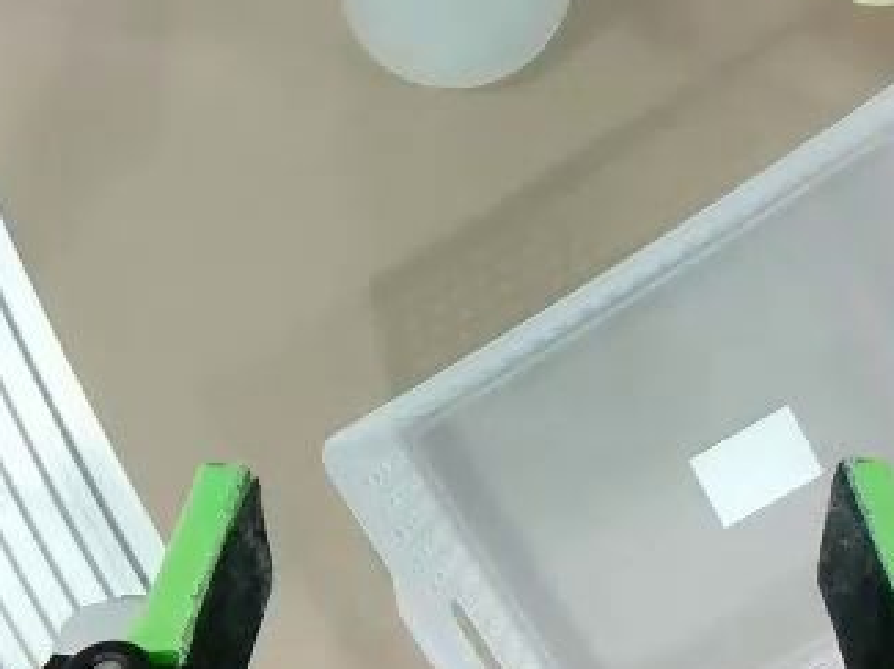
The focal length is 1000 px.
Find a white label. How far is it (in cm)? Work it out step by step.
Position in the image: (757, 469)
Edge pixels: (707, 494), (808, 438)
Apparent size = sqrt((808 - 707)**2 + (494 - 438)**2) = 115 px
Real size ~ 5.2 cm
Distance = focal length * real size / apparent size = 1000 * 5.2 / 115 = 45.2 cm
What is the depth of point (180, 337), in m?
0.453
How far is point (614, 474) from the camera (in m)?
0.431
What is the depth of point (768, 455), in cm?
42.6
